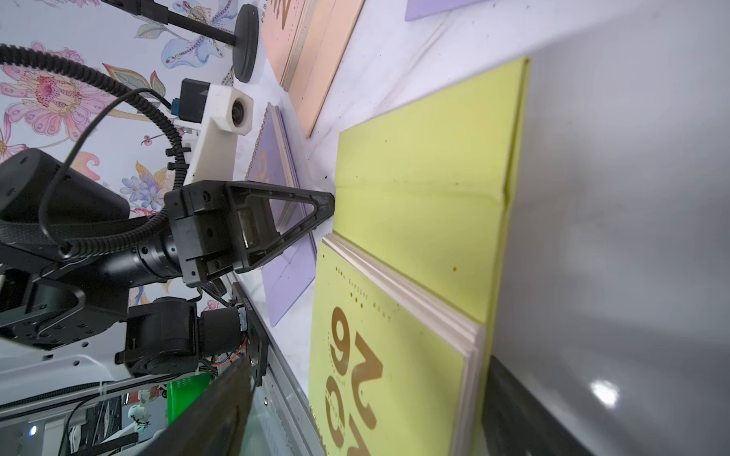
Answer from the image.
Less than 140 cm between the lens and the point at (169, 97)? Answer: yes
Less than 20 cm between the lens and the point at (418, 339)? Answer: yes
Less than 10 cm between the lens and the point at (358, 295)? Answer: no
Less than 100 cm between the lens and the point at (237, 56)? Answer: yes
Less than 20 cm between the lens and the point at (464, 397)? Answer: yes
